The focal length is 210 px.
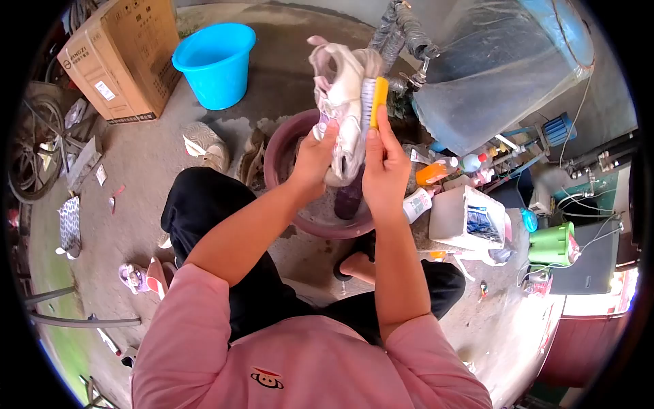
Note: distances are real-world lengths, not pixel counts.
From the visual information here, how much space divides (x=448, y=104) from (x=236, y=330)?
780 millimetres

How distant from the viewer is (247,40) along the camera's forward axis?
558mm

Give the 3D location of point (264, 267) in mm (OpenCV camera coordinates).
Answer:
(-124, 139, 387)

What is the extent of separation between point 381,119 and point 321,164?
0.314 ft

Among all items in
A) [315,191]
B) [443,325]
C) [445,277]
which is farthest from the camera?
[443,325]

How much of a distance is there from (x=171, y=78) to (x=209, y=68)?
434 mm

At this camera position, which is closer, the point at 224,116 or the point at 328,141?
the point at 328,141

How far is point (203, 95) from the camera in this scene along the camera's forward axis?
25.96 inches

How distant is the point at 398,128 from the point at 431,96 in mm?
330

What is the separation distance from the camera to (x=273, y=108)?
85.9 centimetres

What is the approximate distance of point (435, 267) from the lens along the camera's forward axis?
46.6 centimetres

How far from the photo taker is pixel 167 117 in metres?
0.730

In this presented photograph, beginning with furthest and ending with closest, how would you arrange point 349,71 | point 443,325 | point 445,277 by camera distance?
point 443,325 → point 445,277 → point 349,71

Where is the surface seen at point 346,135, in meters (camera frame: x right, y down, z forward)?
(0.024, -0.075, 0.243)

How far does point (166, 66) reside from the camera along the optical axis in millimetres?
614

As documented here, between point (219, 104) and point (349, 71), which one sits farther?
point (219, 104)

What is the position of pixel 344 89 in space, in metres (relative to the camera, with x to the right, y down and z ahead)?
(0.020, -0.124, 0.216)

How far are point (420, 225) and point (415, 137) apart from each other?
535 millimetres

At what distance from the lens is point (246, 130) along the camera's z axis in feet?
2.551

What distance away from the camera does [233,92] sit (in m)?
0.708

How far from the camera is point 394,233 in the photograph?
0.248 m

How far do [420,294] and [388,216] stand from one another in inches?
5.36

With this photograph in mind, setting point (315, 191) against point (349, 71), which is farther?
point (315, 191)
